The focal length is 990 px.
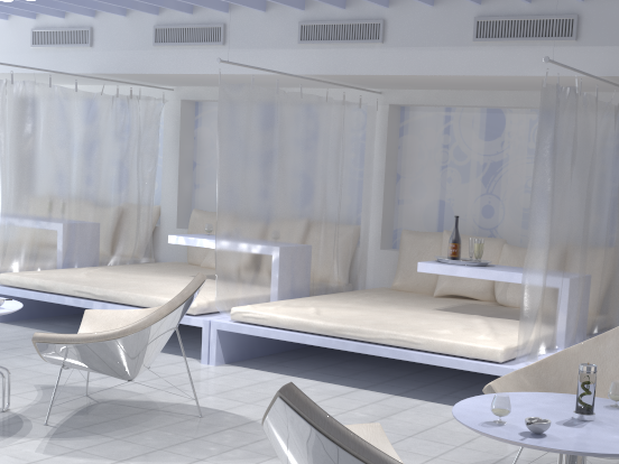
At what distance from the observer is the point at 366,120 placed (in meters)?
8.00

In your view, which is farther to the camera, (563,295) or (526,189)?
(526,189)

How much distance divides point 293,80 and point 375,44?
1.05m

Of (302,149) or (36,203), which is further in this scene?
(36,203)

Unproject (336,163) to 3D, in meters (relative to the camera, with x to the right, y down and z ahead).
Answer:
(0.22, -0.53, 7.71)

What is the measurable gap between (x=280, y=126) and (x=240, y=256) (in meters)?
0.98

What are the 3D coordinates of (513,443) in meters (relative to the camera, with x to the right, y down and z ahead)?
(0.62, 0.64, 2.96)

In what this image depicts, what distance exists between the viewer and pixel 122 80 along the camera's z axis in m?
9.05

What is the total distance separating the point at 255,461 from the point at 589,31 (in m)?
3.45

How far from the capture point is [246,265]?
6823 mm

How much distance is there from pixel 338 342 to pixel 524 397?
252 cm

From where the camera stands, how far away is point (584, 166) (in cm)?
582

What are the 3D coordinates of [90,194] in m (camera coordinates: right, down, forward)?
(-1.85, -0.31, 8.65)

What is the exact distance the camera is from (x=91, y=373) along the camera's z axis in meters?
6.16

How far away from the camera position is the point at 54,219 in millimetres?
8341

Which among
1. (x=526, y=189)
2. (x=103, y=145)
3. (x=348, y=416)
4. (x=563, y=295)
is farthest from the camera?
(x=103, y=145)

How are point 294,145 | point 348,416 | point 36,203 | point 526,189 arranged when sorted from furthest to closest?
point 36,203 > point 526,189 > point 294,145 > point 348,416

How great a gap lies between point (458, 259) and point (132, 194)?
3.51 metres

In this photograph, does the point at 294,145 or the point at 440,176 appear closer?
the point at 294,145

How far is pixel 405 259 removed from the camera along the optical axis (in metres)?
7.89

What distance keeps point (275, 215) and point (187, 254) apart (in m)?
2.22

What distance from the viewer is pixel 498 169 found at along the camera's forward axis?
25.5 feet

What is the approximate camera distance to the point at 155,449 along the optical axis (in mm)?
4577
